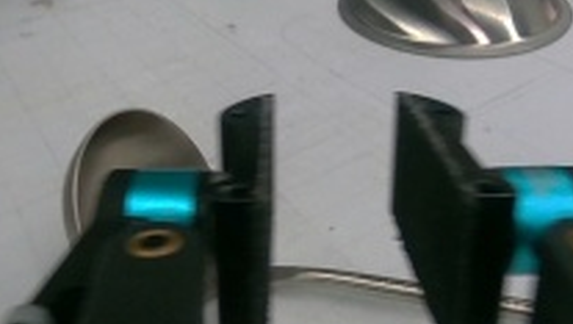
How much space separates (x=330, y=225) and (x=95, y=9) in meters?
0.276

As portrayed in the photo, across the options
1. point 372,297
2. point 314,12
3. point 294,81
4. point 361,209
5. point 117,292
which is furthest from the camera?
point 314,12

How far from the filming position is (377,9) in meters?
0.377

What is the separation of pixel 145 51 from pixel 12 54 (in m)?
0.086

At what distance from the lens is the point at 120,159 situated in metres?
0.202

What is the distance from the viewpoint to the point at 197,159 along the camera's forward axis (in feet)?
0.740

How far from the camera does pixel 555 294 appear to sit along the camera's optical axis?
0.212ft

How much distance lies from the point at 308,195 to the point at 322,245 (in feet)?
0.096

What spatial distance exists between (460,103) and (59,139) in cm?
19.6

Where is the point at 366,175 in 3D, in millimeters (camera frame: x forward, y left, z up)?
(255, -34, -5)

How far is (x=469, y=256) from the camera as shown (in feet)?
0.239

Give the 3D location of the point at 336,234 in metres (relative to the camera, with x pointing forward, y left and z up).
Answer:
(0.228, -0.019, -0.027)

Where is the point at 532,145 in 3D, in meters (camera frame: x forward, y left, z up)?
(0.265, -0.108, 0.008)

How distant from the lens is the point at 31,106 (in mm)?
316

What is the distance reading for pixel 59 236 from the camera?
9.28 inches

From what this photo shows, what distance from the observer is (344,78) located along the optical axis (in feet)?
1.054

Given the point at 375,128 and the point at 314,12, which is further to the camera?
the point at 314,12

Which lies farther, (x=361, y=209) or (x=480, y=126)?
(x=480, y=126)

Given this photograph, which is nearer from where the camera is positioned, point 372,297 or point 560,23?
point 372,297

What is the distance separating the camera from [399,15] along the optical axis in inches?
14.38

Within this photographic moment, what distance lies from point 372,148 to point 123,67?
16.0cm

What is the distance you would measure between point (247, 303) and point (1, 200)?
21.0 centimetres

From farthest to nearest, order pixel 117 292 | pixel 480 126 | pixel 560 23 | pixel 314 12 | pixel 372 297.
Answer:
pixel 314 12 > pixel 560 23 > pixel 480 126 > pixel 372 297 > pixel 117 292
